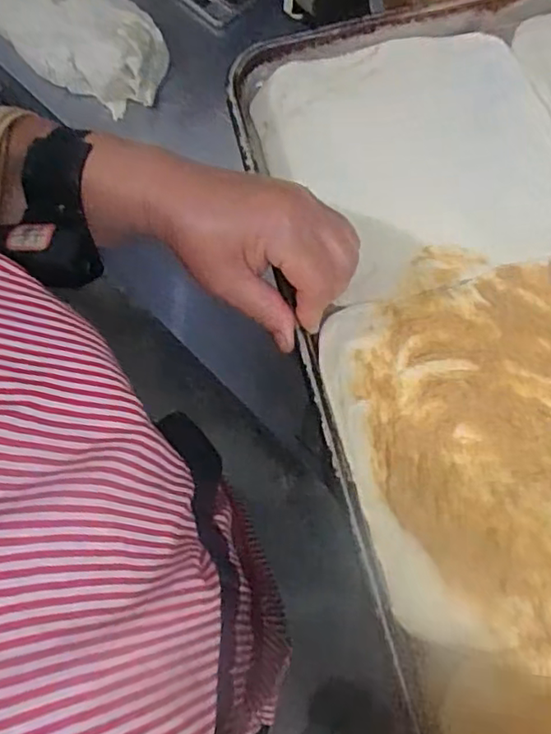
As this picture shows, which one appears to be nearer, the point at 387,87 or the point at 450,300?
the point at 450,300

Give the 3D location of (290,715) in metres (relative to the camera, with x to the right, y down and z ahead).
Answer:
(0.028, 0.658, 1.194)

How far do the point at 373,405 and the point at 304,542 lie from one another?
101.8 cm

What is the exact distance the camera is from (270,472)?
4.382ft

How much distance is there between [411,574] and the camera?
337 mm

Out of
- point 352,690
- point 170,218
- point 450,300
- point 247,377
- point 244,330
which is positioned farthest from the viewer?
point 352,690

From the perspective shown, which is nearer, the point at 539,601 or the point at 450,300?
the point at 539,601

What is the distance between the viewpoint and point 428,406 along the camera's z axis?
0.364m

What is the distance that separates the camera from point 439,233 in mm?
407

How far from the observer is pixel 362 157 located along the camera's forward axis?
1.366 feet

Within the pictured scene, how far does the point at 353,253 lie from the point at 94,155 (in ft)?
0.525

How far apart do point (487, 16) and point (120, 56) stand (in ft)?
1.255

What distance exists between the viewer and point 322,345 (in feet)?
1.243

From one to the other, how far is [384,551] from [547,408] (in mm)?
126

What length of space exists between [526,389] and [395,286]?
97mm

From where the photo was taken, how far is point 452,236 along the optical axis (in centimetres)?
40.5

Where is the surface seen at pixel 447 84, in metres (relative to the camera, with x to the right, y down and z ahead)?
(0.122, -0.200, 0.437)

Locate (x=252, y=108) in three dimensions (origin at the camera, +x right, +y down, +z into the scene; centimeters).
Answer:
(-1.6, -17.9, 42.1)

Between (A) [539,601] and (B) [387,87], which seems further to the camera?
(B) [387,87]

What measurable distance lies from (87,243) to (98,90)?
405 mm

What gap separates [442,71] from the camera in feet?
1.442

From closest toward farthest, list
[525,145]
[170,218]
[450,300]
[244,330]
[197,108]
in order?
[170,218] < [450,300] < [525,145] < [197,108] < [244,330]

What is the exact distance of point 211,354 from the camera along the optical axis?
104.7 centimetres
